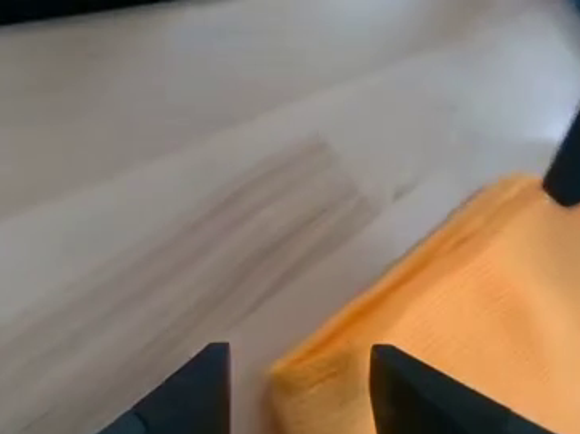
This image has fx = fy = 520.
- the towel located at 515,303 forward offset from the gripper tips along the gripper's axis: 74 mm.
